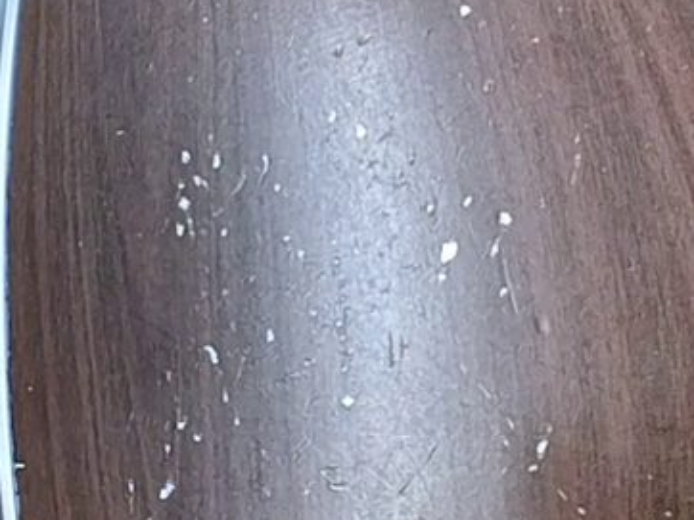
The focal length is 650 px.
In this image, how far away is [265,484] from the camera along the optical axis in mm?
169

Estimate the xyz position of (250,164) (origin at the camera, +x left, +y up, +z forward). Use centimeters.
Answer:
(2.7, 2.8, 18.4)

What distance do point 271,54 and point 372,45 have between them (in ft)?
0.110

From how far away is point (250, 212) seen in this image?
0.596 ft

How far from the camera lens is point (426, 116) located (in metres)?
0.158

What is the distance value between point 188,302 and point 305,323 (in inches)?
1.65

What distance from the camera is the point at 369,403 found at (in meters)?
0.157

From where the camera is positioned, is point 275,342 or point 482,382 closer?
point 482,382

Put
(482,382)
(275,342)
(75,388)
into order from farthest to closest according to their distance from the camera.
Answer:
(75,388)
(275,342)
(482,382)

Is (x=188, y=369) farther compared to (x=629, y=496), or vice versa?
(x=188, y=369)

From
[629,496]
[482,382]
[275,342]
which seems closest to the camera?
[629,496]

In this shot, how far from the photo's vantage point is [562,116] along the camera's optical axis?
14.1 cm

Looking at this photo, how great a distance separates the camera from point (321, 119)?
0.173 metres

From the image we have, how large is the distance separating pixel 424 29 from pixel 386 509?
12.0cm

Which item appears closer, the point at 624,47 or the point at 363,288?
the point at 624,47

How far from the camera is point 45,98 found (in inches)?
9.52

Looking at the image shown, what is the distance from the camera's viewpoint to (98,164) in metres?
0.218

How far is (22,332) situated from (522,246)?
192mm

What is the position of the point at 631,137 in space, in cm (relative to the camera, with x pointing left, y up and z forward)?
(-6.3, 2.7, 13.3)

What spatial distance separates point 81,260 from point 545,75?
164 millimetres

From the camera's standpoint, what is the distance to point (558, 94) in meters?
0.142

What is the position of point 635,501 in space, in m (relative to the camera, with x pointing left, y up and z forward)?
(-0.063, -0.050, 0.123)

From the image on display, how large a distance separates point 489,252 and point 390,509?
6.6cm
